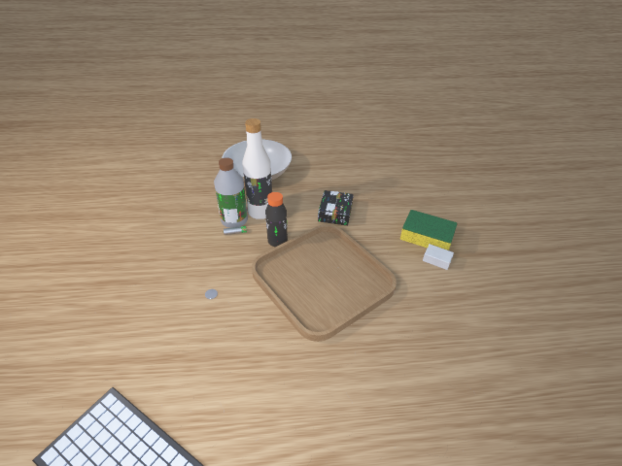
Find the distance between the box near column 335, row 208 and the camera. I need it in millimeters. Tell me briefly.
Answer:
Roughly 944 mm from the viewpoint.
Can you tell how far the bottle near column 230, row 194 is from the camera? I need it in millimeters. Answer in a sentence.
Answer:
The bottle near column 230, row 194 sits about 875 mm away.
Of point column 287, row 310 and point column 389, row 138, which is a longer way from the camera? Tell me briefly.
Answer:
Point column 389, row 138.
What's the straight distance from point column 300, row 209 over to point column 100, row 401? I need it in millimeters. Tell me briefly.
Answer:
Estimated: 561 mm.
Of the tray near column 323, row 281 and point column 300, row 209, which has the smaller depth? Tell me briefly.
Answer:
The tray near column 323, row 281, I think.
